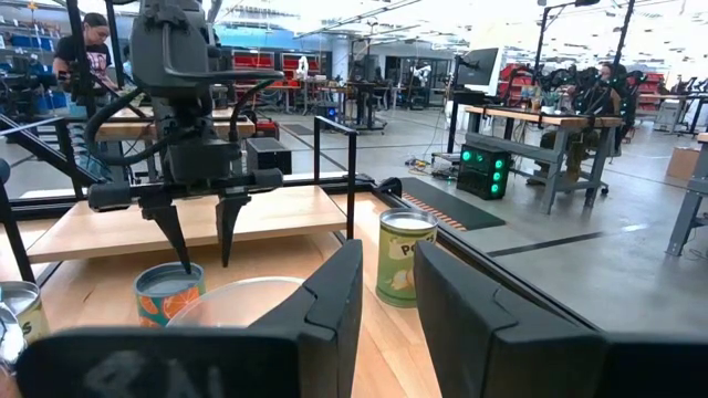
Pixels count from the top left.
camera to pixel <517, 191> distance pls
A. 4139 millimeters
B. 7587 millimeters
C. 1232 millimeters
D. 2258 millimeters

A

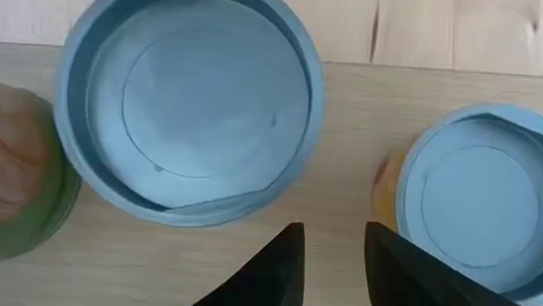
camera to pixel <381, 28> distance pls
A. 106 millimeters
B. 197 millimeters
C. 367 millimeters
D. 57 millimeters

B

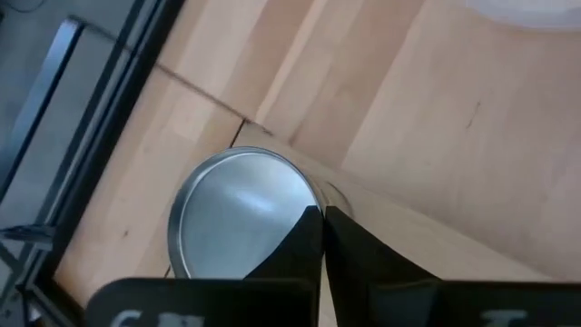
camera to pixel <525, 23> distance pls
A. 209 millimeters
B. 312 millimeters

A

